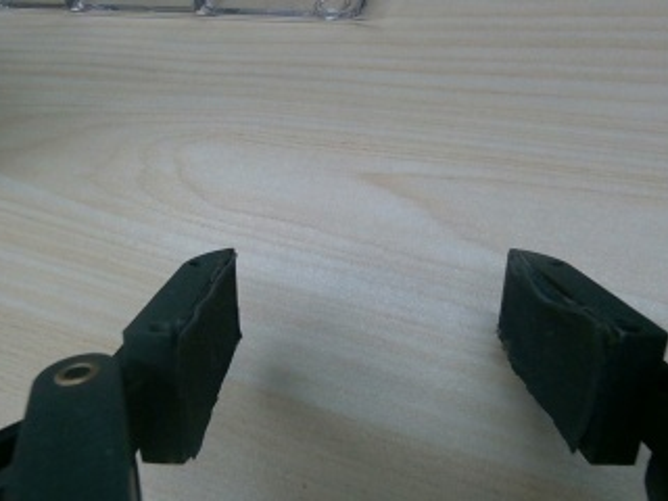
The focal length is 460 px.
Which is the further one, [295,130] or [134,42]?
[134,42]

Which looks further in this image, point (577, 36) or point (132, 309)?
point (577, 36)

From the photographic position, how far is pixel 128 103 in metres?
0.185

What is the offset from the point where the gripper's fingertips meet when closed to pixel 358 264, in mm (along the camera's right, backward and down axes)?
(-1, -14, -3)

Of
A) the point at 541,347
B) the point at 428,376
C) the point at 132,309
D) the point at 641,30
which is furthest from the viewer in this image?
the point at 641,30

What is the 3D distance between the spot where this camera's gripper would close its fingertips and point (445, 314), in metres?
0.022

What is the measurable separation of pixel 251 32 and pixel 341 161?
90 mm

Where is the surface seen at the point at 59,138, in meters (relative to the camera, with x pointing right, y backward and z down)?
(-0.111, -0.181, -0.045)

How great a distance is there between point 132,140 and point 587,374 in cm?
16.7

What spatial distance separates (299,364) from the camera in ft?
0.376

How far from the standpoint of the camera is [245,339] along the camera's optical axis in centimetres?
12.1

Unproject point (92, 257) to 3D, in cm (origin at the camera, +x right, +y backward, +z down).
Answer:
(-7.8, -14.5, 0.2)

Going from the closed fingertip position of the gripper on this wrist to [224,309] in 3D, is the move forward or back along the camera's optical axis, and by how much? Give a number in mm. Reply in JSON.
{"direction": "back", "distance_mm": 30}

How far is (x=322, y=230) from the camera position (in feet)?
0.443

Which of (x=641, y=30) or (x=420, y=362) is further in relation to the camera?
(x=641, y=30)

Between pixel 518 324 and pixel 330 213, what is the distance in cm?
6.8

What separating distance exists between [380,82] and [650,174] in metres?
0.090

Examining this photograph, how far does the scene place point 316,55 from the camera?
7.06 inches

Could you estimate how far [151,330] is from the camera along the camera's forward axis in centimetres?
6.2

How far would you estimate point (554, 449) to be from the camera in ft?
0.312

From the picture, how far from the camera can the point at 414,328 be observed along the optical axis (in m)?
0.114

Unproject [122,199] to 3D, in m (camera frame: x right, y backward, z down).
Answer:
(-0.073, -0.156, -0.018)

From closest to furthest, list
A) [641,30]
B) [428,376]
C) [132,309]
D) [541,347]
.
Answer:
1. [541,347]
2. [428,376]
3. [132,309]
4. [641,30]

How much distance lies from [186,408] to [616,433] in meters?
0.061

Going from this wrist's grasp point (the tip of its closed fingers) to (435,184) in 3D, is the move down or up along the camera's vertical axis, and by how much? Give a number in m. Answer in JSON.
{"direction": "up", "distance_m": 0.026}

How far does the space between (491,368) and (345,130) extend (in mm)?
90

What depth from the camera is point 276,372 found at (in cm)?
11.4
